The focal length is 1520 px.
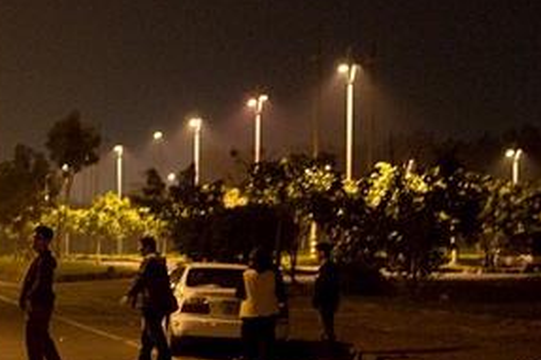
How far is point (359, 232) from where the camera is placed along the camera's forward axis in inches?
1601

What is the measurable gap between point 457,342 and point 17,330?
9.47 m

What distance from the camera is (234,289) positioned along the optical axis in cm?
2418

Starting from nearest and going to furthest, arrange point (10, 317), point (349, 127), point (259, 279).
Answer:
1. point (259, 279)
2. point (10, 317)
3. point (349, 127)

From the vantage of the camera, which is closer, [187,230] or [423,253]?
[423,253]

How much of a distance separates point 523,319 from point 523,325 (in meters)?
0.79

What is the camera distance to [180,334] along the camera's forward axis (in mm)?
23836

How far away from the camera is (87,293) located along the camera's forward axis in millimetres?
50582

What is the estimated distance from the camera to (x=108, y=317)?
36.5 meters

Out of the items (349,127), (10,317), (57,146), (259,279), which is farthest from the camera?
(57,146)

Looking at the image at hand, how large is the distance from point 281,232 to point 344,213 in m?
5.42

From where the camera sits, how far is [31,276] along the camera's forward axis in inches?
752

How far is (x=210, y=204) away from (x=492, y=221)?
108 feet

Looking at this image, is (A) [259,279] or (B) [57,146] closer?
(A) [259,279]

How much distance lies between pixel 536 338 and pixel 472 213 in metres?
13.6

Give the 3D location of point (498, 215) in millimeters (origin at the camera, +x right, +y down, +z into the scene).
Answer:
(11896, 1866, 79001)

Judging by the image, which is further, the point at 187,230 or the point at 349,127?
the point at 349,127

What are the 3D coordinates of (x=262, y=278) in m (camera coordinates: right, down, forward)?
(-0.10, 1.29, 20.09)

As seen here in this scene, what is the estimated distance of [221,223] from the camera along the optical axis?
150ft

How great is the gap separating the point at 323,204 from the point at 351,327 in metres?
10.9

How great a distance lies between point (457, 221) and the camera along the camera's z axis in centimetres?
3985

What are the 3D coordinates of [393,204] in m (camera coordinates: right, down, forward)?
(3.22, 0.64, 39.90)

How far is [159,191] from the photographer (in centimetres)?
5380
